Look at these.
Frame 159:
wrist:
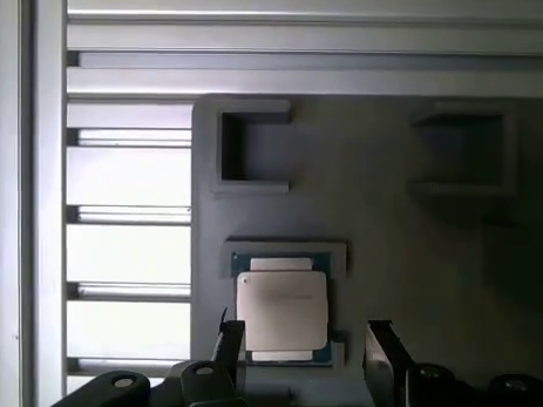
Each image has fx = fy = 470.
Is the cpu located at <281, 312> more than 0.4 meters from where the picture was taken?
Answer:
Nope.
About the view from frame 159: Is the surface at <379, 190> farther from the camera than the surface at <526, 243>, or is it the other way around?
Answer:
surface at <379, 190>
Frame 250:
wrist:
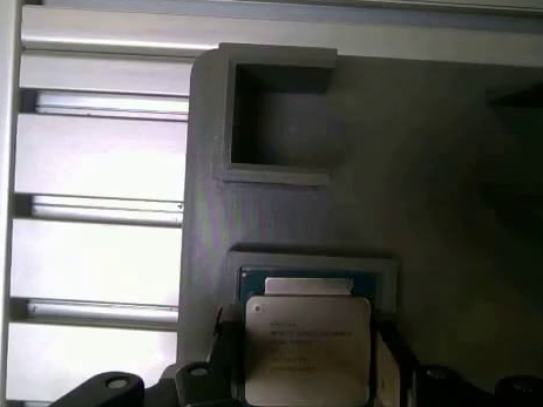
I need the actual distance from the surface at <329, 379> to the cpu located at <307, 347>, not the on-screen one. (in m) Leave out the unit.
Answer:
0.013
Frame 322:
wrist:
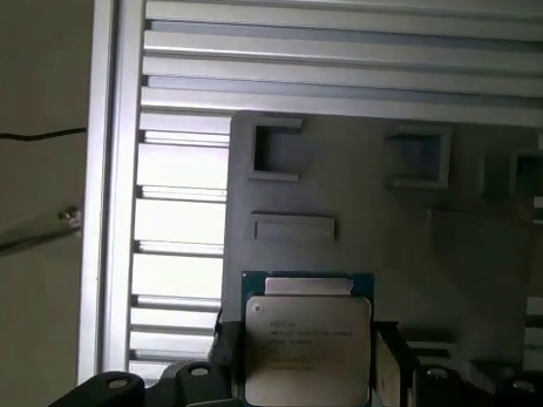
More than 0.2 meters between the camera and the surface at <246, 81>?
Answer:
Yep.
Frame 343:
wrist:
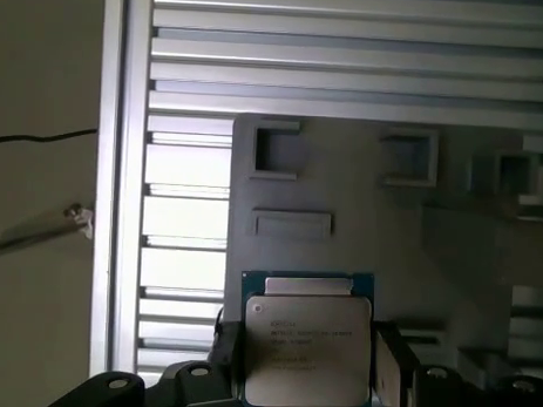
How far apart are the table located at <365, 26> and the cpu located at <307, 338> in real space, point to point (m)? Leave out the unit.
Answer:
0.266
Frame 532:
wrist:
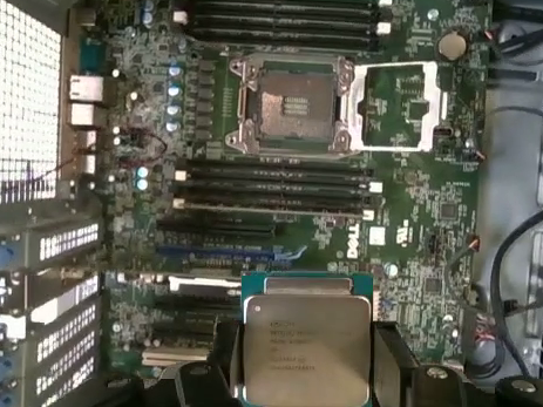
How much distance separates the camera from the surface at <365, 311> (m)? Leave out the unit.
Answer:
0.157
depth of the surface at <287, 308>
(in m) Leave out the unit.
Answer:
0.157
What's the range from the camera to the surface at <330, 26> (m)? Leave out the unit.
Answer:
0.346
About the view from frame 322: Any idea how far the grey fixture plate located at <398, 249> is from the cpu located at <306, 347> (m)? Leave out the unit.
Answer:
0.188
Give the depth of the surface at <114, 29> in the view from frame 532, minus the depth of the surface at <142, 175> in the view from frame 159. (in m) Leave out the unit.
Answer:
0.116
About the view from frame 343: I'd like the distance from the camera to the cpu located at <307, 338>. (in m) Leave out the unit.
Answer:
0.156
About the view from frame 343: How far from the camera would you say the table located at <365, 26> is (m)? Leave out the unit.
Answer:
0.345
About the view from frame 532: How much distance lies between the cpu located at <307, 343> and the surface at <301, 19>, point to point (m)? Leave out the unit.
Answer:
0.266
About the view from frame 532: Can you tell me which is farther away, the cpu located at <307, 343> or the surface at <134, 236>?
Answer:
surface at <134, 236>
